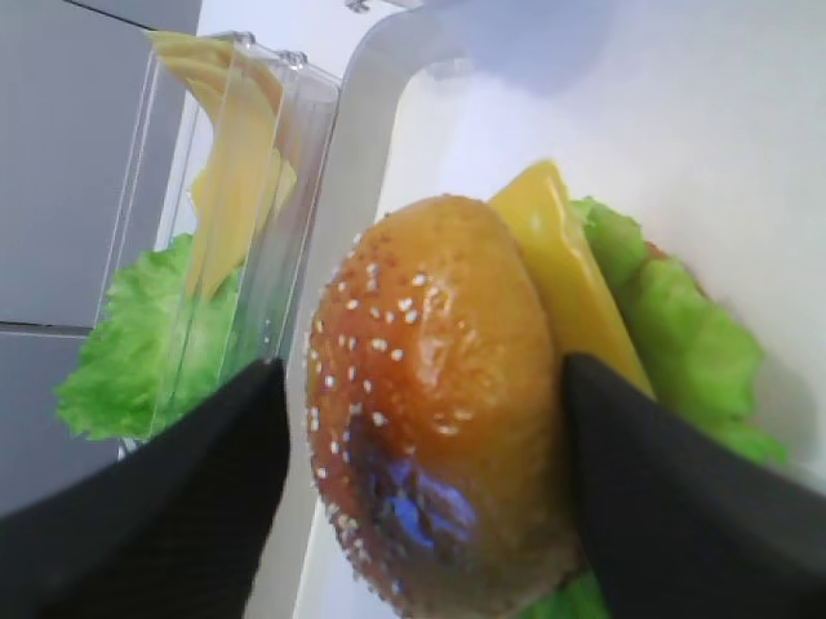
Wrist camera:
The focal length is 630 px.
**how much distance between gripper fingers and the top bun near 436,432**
Close to 21 mm.

